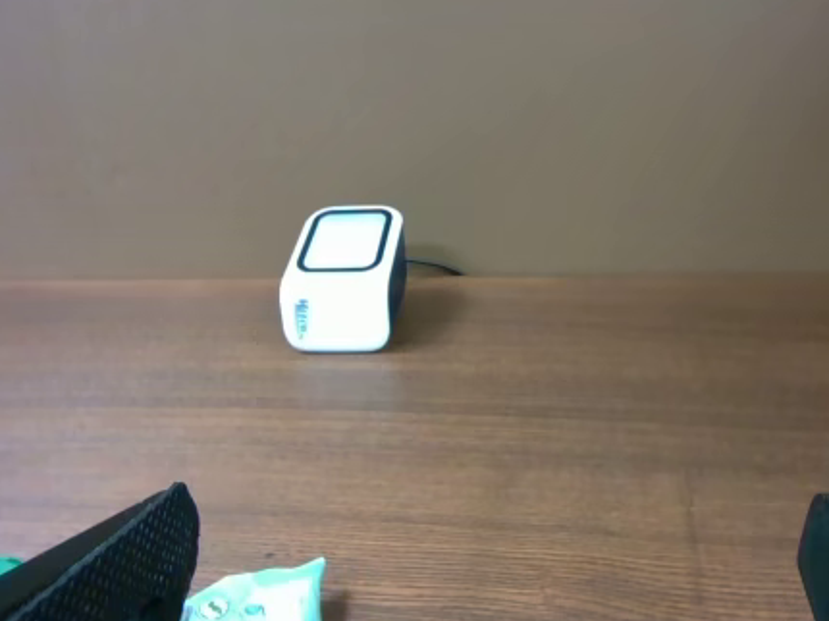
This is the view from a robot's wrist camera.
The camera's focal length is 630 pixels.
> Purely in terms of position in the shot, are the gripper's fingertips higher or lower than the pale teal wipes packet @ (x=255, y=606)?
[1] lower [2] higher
2
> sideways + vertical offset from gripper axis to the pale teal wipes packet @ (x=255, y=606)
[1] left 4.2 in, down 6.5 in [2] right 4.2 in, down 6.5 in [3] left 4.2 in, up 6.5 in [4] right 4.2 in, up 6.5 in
1
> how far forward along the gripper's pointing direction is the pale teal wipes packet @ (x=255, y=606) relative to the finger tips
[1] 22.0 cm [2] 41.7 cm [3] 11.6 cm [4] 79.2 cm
3
